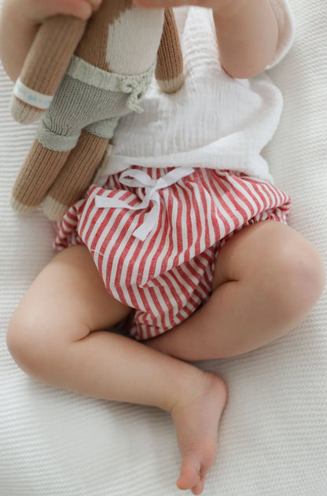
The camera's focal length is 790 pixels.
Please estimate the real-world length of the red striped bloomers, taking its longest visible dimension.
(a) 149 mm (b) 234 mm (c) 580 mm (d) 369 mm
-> (b)
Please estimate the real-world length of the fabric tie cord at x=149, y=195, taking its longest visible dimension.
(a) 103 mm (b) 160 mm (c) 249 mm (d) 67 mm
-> (a)
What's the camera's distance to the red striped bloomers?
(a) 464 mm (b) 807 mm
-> (b)
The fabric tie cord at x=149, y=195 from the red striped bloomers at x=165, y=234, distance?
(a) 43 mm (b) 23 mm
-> (a)
